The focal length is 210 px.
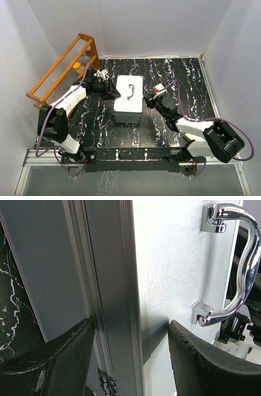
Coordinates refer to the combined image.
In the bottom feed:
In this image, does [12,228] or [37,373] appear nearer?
[37,373]

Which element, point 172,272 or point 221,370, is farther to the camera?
point 172,272

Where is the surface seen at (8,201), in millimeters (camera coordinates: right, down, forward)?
(-90, -71, 153)

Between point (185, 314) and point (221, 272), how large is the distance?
0.067 meters

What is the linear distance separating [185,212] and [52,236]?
8.0 centimetres

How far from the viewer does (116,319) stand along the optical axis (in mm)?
122

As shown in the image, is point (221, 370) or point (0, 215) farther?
point (0, 215)

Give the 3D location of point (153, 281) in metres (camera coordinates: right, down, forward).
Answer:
(0.012, -0.009, 0.111)

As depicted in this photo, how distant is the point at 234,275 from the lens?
25.2cm

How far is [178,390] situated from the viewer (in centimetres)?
11.1

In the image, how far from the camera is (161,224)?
0.332ft

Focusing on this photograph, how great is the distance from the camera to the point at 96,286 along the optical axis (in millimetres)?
120

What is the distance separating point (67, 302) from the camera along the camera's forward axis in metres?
0.155

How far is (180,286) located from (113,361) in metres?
0.069

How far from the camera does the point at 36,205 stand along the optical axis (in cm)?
12.7

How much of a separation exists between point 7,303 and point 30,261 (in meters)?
0.070

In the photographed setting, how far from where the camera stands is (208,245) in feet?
0.499
